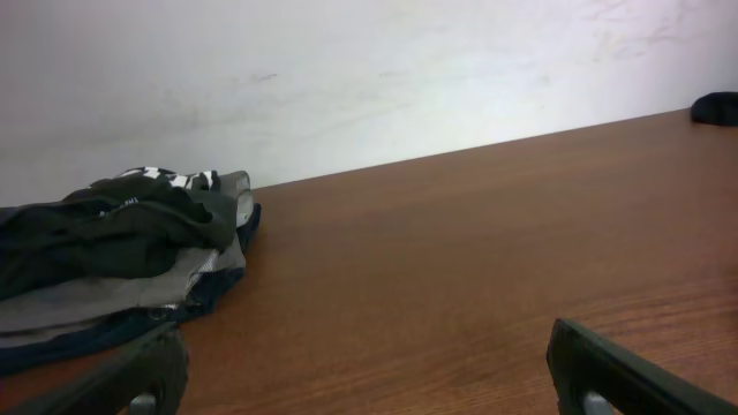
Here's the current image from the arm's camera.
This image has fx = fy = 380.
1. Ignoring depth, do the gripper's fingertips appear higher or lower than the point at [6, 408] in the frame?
higher
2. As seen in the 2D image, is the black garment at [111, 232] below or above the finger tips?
above
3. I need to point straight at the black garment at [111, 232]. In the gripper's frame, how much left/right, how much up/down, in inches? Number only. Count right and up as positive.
-8.9, -3.5
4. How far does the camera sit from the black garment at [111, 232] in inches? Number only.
12.8
